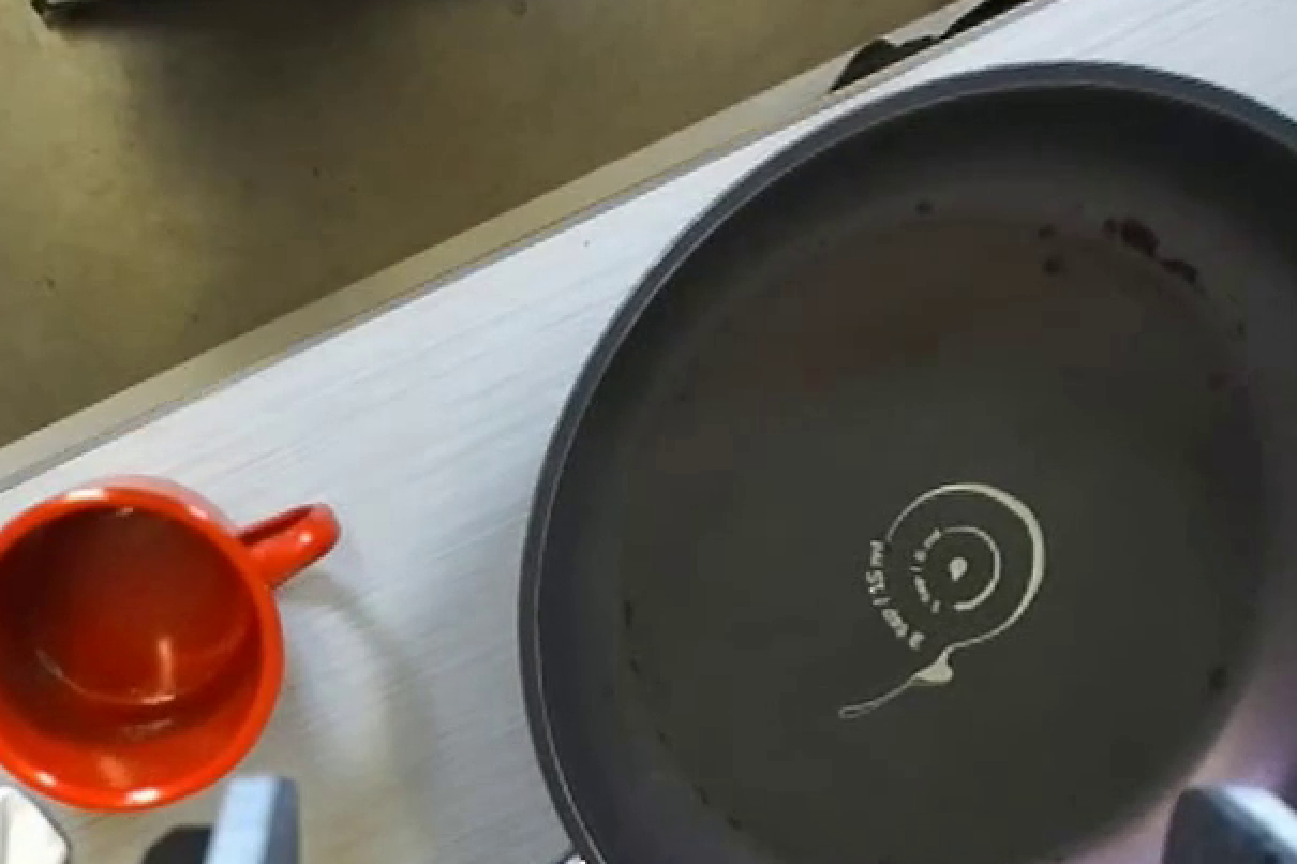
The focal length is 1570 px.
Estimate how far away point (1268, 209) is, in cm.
48.4
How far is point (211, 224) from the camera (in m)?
1.443
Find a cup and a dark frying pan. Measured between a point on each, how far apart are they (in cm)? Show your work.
Cup: pixel (118, 642), depth ~ 52.3 cm
Dark frying pan: pixel (982, 530), depth ~ 54.4 cm
Gap in the image plane ~ 29.7 cm
Depth gap = 54.4 - 52.3 = 2.1 cm
Distance = sqrt(gap in the image plane**2 + depth gap**2) = sqrt(29.7**2 + 2.1**2) = 29.8 cm
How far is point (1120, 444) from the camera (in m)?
0.538
